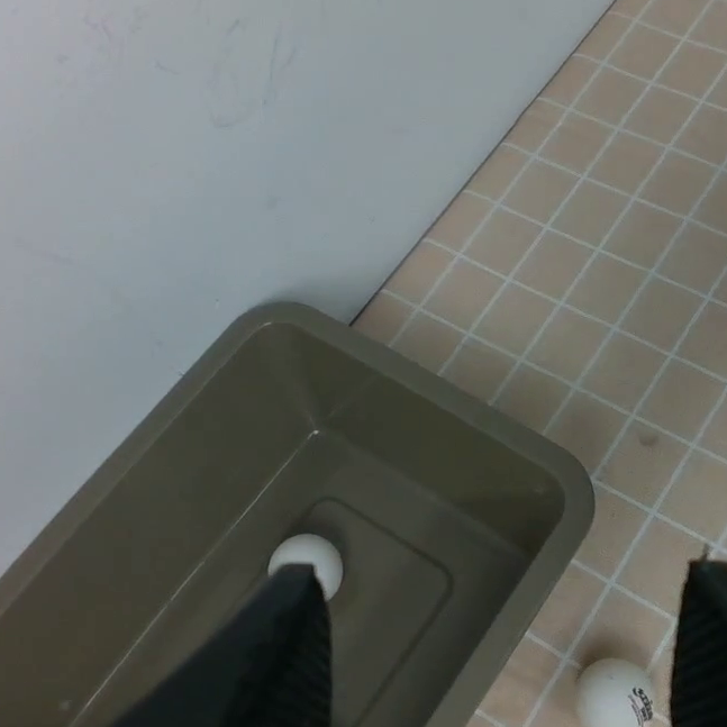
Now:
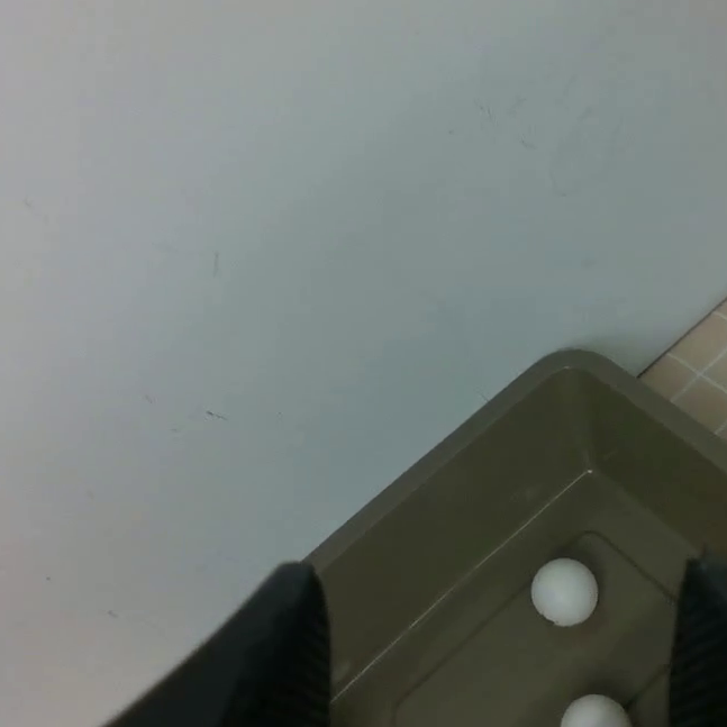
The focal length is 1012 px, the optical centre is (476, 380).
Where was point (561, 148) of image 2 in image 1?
[214, 77]
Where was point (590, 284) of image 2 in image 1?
[281, 229]
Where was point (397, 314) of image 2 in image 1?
[41, 298]
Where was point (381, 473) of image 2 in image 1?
[64, 483]
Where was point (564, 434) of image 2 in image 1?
[279, 399]
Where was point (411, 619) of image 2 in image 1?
[134, 637]
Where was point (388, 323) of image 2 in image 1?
[31, 310]
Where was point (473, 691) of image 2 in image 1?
hidden
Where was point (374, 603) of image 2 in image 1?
[83, 633]
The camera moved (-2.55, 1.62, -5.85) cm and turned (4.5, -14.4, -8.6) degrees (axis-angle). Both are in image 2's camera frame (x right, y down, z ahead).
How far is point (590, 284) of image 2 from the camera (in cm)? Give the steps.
Match in image 1: (281, 229)
Lens distortion: small
With the camera's turn undone = (281, 229) rotated by (-4.5, 14.4, 8.6) degrees = (556, 303)
Disparity in x = 556 - 590 = -34 px
Pixels from centre = 556 - 476 = 80 px
Depth = (focal length × move right - pixels from centre × move ahead) / disparity = (1012 × (-2.55) - 80 × (-5.85)) / (-34) = (-2580.6 - (-468)) / (-34) = -2112.6 / (-34) = 62.1 cm
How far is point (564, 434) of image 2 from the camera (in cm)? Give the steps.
Match in image 1: (279, 399)
Lens distortion: small
With the camera's turn undone = (279, 399) rotated by (-4.5, 14.4, 8.6) degrees = (528, 468)
Disparity in x = 528 - 564 = -36 px
Pixels from centre = 528 - 476 = 52 px
Depth = (focal length × move right - pixels from centre × move ahead) / disparity = (1012 × (-2.55) - 52 × (-5.85)) / (-36) = (-2580.6 - (-304.2)) / (-36) = -2276.4 / (-36) = 63.2 cm
